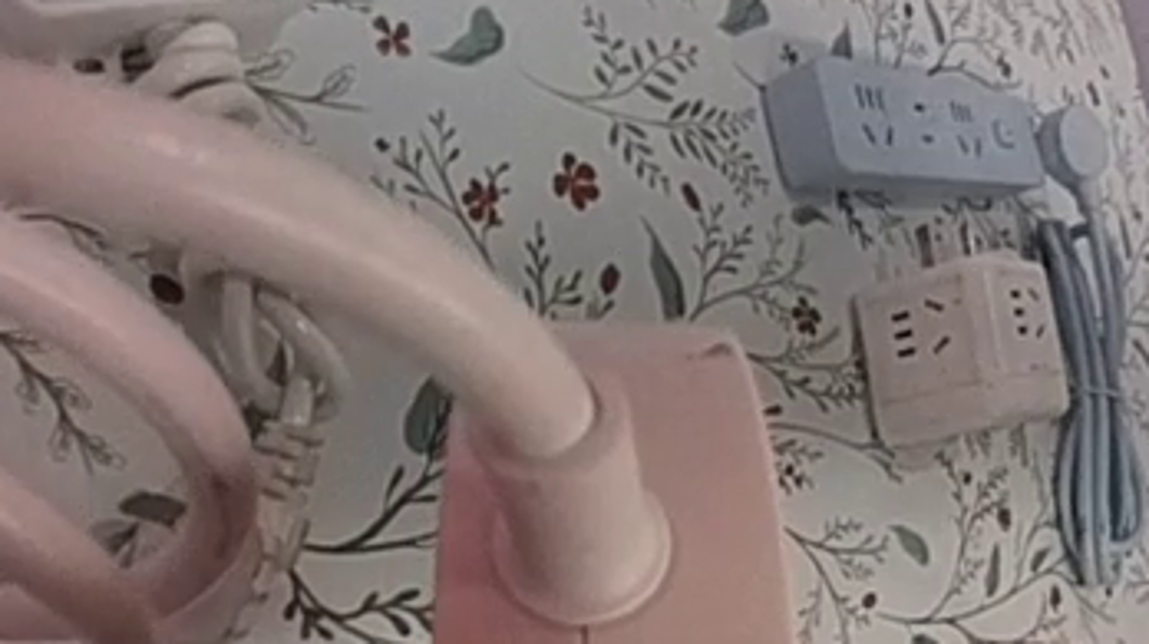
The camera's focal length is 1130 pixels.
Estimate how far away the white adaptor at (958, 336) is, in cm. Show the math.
Physical span ≈ 5.7 cm
Endpoints: (943, 264), (978, 429)
Span in the image = √((978 − 943)² + (429 − 264)²) = 169 px
Distance from the camera = focal length × physical span ÷ span in the image = 1130 × 5.7 ÷ 169 = 38.1 cm
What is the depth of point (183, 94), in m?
0.213
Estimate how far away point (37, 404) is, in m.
0.204
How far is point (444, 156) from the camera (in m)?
0.293
